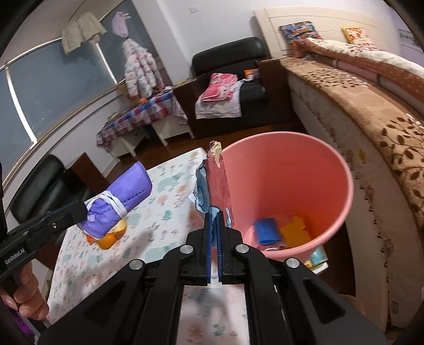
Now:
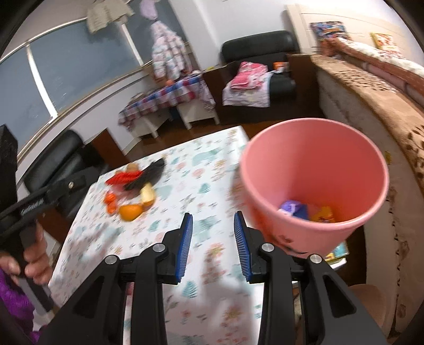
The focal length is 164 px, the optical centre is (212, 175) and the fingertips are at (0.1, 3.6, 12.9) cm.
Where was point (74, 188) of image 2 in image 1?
[57, 230]
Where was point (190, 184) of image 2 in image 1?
[155, 211]
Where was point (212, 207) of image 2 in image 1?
[174, 233]
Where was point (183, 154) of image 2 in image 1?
[150, 180]
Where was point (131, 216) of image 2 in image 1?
[107, 245]
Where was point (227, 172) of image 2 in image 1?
[187, 198]
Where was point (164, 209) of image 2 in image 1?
[134, 237]
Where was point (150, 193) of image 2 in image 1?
[121, 222]
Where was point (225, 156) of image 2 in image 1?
[186, 180]
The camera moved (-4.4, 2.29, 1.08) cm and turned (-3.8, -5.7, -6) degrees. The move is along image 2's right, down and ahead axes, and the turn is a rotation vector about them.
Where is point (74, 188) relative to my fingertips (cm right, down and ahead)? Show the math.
Same point in image 1: (57, 230)
Lens distortion: too large to triangulate
Depth ≈ 12.4 cm
Right of the camera ≈ -14.3 cm
Down from the camera ≈ 1.4 cm
From the fingertips = (right, down, depth) - fingertips = (-14.3, 1.4, 12.4) - (0.1, 3.6, 12.9) = (-14.4, -2.2, -0.5) cm
Between the fingers? no
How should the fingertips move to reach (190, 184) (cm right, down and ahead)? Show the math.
Same point in image 1: (155, 211)
Lens distortion: too large to triangulate
Depth ≈ 29.7 cm
Right of the camera = (x - centre x) × depth / focal length = (190 - 212) × 29.7 / 164 = -4.0 cm
Down from the camera = (y - centre y) × depth / focal length = (184 - 175) × 29.7 / 164 = 1.6 cm
From the fingertips = (right, down, depth) - fingertips = (-4.0, 1.6, 29.7) - (0.1, 3.6, 12.9) = (-4.1, -2.0, 16.8) cm
Between the fingers? no
